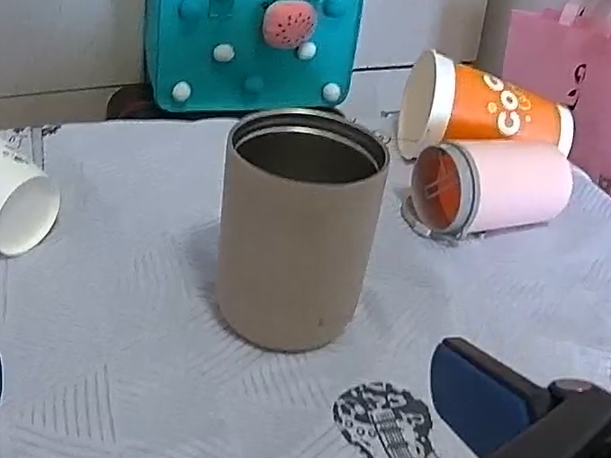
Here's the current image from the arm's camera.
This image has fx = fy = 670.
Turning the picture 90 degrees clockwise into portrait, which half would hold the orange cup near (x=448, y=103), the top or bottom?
Bottom
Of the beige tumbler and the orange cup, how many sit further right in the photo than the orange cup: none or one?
None
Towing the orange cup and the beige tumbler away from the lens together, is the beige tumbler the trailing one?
Yes
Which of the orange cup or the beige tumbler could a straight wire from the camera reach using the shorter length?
The beige tumbler
